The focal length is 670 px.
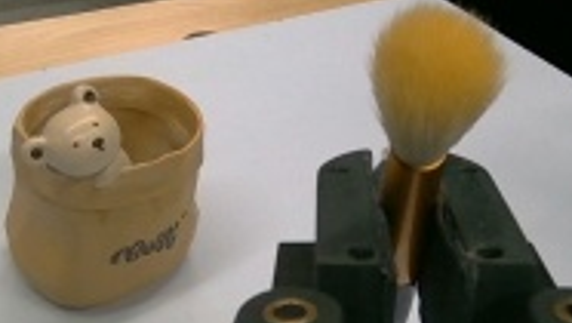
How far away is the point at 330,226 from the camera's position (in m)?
0.086

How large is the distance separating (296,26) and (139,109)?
0.265 m

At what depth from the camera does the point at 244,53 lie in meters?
0.505

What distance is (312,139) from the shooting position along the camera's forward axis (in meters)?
0.435

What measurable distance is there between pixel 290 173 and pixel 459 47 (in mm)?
326

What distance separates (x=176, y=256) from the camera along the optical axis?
316 mm

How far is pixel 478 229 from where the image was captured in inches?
3.23

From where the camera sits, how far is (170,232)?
0.299 m

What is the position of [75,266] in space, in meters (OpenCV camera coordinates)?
(-0.086, 0.043, 0.281)

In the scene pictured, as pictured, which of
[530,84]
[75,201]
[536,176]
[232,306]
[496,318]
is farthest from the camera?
[530,84]

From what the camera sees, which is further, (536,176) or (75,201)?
(536,176)

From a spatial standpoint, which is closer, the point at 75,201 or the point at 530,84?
the point at 75,201

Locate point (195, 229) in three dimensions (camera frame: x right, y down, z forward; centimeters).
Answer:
(-4.4, 3.3, 32.9)

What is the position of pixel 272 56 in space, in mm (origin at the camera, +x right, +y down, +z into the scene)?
(-9, -79, 511)

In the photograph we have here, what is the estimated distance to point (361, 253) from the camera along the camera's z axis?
0.264ft

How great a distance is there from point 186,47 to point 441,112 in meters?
0.433

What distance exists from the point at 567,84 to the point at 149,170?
1.398ft

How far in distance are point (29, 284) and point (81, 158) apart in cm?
9.7

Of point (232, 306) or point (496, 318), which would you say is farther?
point (232, 306)

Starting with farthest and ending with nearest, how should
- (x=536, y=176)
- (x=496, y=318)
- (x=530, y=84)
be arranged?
1. (x=530, y=84)
2. (x=536, y=176)
3. (x=496, y=318)

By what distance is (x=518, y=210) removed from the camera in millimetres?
414

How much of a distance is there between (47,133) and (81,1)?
5.345 feet

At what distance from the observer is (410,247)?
0.305ft
